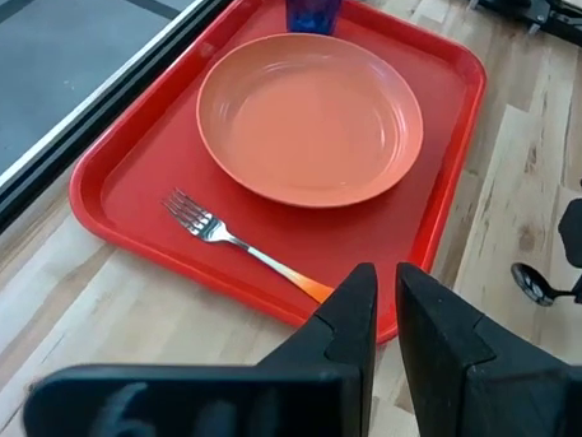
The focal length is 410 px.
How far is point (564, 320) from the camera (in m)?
0.43
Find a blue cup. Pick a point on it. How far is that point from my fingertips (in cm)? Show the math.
Where the fingertips would meet: pixel (390, 283), depth ≈ 11.0 cm
Blue cup: pixel (307, 4), depth ≈ 51.5 cm
Forward = object depth − fingertip depth = 51.5 − 11.0 = 40.5 cm
Right of the fingertips ≈ -6.6 cm
Down from the fingertips ≈ -27.9 cm
Total distance = √(forward² + right² + down²) = √(40.5² + (-6.6)² + (-27.9)²) = 49.6 cm
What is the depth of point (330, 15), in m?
0.54
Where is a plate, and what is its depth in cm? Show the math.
Position in the image: (311, 117)
Edges: (198, 120), (422, 120)
Size in pixels = 422 − 198 = 224 px
Real size ≈ 24.6 cm
Distance = focal length × real size ÷ size in pixels = 410 × 24.6 ÷ 224 = 45.0 cm
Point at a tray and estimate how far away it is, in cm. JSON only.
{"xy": [147, 158], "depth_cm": 43.2}
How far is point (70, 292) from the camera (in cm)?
35.5
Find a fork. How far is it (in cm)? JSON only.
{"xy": [194, 218], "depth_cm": 40.7}
